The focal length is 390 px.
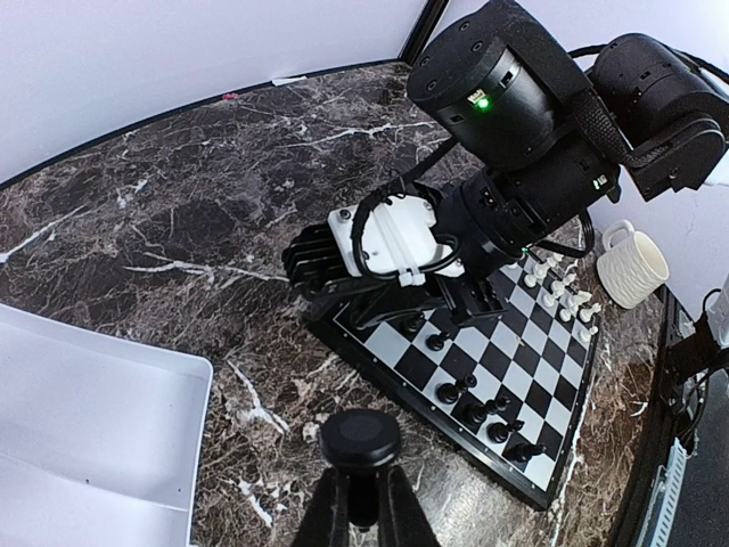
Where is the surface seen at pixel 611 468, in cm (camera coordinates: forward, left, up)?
(34.8, -29.7, -22.5)

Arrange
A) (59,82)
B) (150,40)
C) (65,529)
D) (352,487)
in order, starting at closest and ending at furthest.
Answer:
(352,487) → (65,529) → (59,82) → (150,40)

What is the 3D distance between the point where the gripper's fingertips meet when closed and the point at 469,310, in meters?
0.144

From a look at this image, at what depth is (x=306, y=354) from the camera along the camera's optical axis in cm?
31.5

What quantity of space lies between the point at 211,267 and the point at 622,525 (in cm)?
52.2

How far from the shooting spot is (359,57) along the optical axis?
0.661 m

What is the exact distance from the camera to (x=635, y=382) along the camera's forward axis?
1.438 ft

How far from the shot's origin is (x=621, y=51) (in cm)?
15.5

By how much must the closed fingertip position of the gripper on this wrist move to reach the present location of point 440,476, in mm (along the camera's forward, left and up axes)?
(199, -69, -114)

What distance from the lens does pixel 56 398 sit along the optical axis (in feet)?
0.722

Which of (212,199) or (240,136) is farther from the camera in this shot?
(240,136)

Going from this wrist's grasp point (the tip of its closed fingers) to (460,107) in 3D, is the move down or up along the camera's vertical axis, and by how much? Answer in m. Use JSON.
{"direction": "up", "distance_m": 0.125}

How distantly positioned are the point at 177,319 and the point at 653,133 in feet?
1.111

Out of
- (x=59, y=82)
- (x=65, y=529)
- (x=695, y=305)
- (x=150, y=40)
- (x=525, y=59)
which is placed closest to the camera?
(x=525, y=59)

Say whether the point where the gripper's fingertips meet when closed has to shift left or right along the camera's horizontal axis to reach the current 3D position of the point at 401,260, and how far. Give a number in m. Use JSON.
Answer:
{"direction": "right", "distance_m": 0.021}

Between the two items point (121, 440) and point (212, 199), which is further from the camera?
point (212, 199)

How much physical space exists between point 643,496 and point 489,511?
25.4 centimetres

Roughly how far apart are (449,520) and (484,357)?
0.506 ft

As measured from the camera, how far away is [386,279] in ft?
0.621

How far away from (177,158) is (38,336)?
233mm

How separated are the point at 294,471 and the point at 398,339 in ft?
0.461

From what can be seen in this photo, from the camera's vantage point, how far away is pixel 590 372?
15.59 inches

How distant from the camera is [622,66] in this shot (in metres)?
0.154

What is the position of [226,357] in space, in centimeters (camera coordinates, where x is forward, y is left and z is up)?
(29.0, 10.1, -6.4)

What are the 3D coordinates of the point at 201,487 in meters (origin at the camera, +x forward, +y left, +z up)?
(0.231, 0.107, -0.147)

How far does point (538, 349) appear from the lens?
38.3cm

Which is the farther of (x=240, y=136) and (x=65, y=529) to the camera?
(x=240, y=136)
